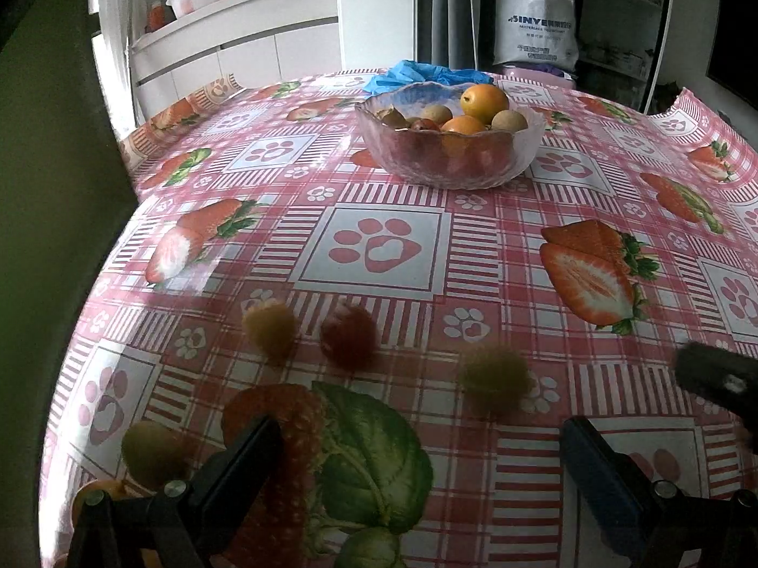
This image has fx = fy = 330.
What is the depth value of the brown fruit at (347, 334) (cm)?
12.6cm, roughly.
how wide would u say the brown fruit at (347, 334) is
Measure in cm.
2.3cm, roughly.
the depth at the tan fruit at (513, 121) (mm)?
Roughly 192mm.
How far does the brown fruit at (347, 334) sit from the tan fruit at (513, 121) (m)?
My estimate is 0.181m.
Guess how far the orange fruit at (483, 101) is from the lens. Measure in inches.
Depth: 7.8in.
